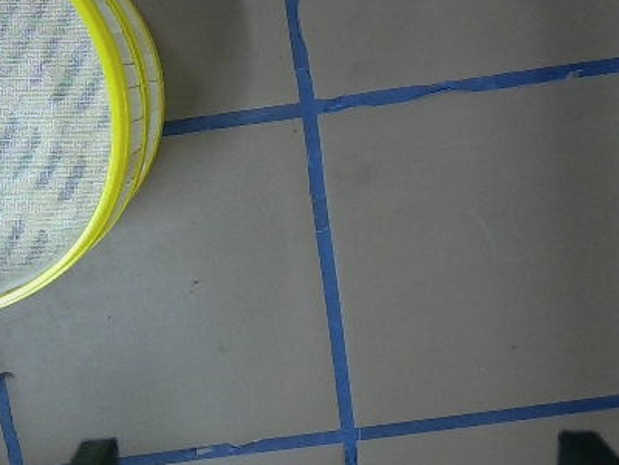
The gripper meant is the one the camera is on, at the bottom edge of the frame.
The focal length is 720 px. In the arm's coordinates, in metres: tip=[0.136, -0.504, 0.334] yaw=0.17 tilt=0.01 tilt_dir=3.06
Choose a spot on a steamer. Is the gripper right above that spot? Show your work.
Steamer: pixel (116, 24)
Spot straight below the gripper: (304, 223)
Offset right in the picture ≈ -0.100 m
Offset up in the picture ≈ 0.126 m
Picture right, in the arm's axes = (cos(yaw), sin(yaw)) = (cos(0.17), sin(0.17)) = (0.986, 0.169)
Picture up, in the arm's axes = (-sin(yaw), cos(yaw)) = (-0.169, 0.986)
Move = offset right * picture right + offset up * picture up = -0.100 * (0.986, 0.169) + 0.126 * (-0.169, 0.986) = (-0.120, 0.107) m
Target = tip + move = (0.136, -0.504) + (-0.120, 0.107) = (0.016, -0.397) m
Distance to move = sqrt((-0.120)^2 + 0.107^2) = 0.161 m
Lined up (within 0.02 m)? 0.161 >= 0.02, so no
